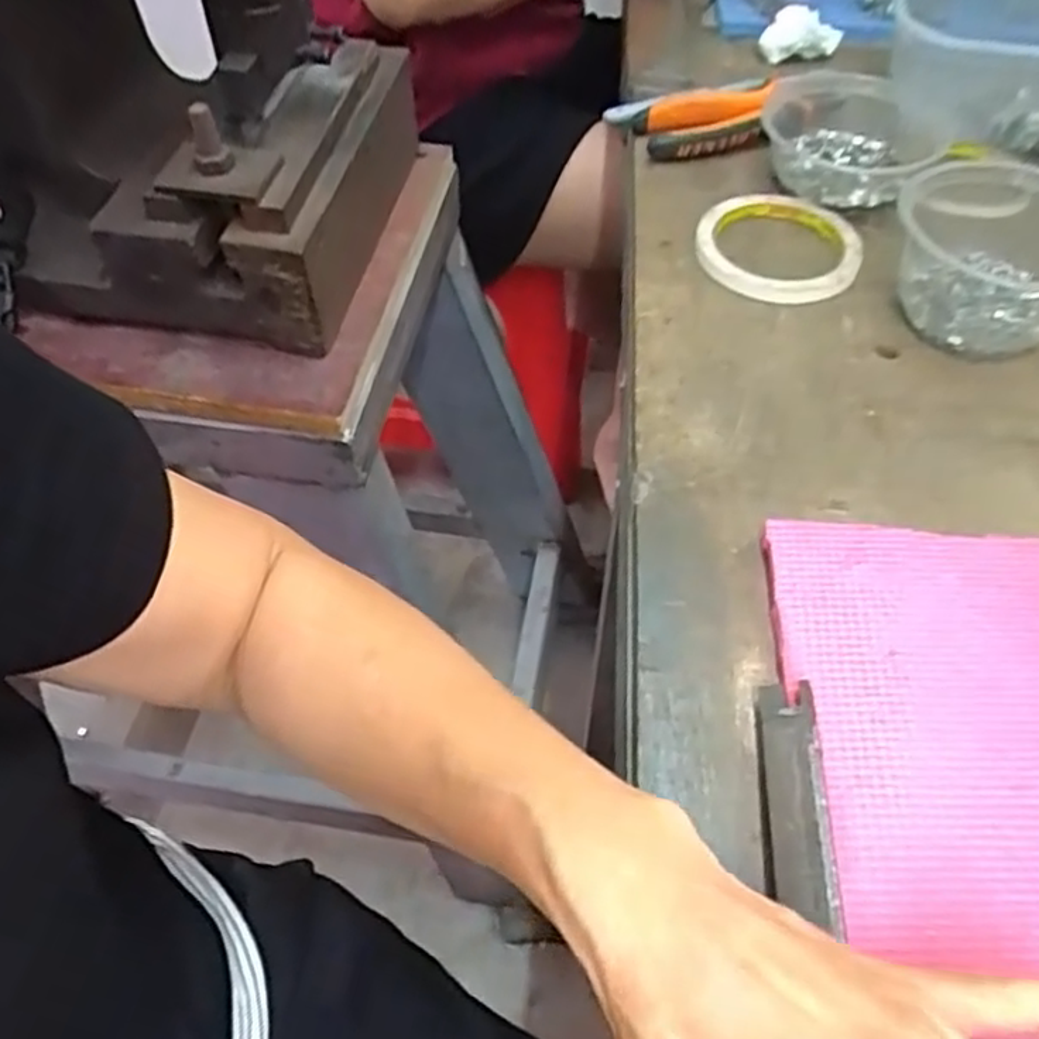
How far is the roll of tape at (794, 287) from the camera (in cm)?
53.3
